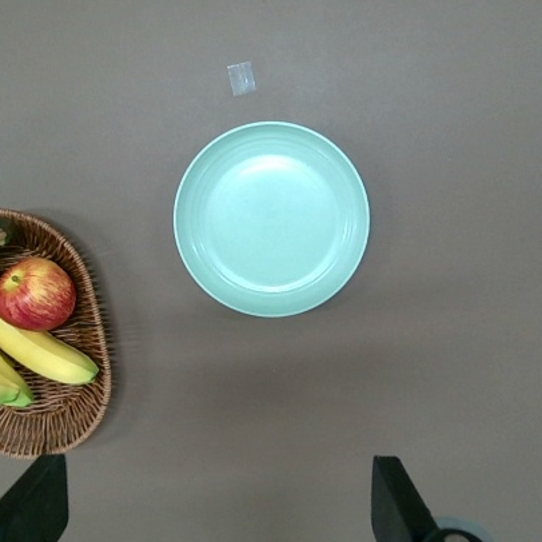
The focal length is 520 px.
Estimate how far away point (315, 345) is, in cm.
56.7
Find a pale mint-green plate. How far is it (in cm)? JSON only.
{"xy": [271, 202], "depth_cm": 53.8}
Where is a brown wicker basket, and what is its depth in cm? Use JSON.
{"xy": [64, 413], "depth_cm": 58.6}
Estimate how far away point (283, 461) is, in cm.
59.2
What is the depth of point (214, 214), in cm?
54.3
